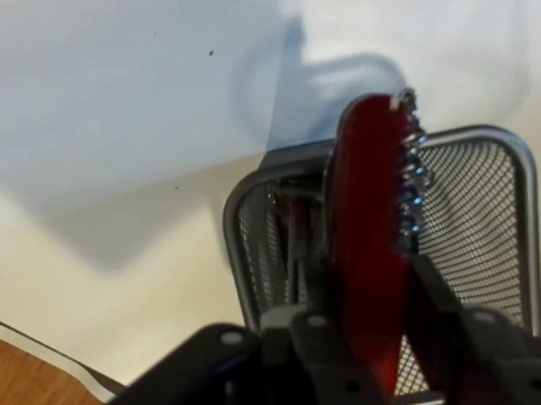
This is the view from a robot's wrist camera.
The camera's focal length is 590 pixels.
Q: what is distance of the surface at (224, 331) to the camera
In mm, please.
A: I'd say 119 mm.
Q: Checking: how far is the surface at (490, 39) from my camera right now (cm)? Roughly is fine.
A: 28 cm or so.
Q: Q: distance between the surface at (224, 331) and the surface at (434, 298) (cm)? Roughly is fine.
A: Approximately 5 cm.
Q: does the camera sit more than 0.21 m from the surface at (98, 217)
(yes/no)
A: Yes.
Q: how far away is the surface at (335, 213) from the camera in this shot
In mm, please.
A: Close to 163 mm.
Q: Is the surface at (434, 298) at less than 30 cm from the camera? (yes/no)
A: Yes.
